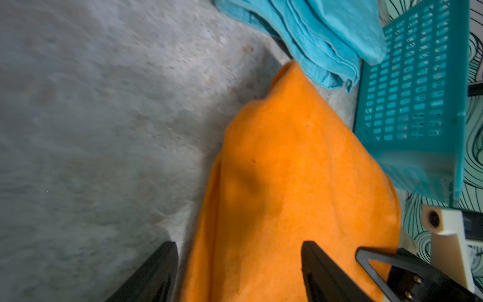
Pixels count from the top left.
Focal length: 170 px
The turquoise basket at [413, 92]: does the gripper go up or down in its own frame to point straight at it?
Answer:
Up.
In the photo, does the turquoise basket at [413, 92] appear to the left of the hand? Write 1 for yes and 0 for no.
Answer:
0
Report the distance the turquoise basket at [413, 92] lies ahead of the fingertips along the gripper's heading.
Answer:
Approximately 149 millimeters.
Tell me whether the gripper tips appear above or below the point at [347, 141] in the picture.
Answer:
Below.
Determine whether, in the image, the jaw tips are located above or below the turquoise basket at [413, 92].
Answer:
Below.
